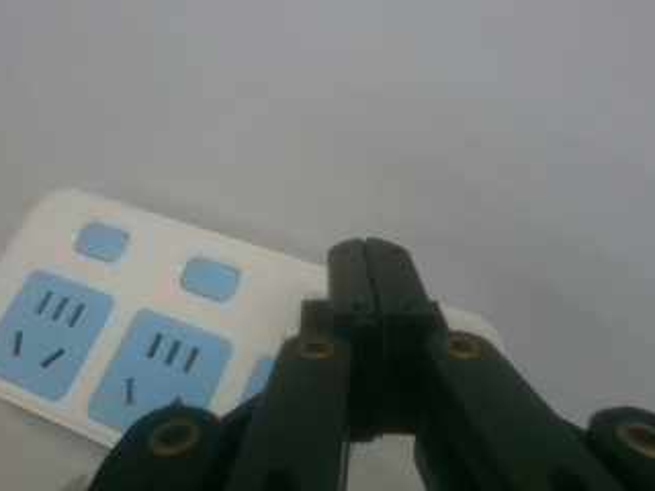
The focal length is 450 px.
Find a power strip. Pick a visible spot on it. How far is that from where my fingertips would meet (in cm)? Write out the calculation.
Where the fingertips would meet: pixel (359, 271), depth ≈ 11.2 cm
Power strip: pixel (132, 316), depth ≈ 13.9 cm
Ahead = object depth − fingertip depth = 13.9 − 11.2 = 2.7 cm
Right of the fingertips ≈ -6.9 cm
Down from the fingertips ≈ 1.6 cm
Distance = √(ahead² + right² + down²) = √(2.7² + (-6.9)² + 1.6²) = 7.6 cm
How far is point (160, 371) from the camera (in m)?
0.131
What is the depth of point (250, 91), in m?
0.209
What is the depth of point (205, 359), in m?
0.132
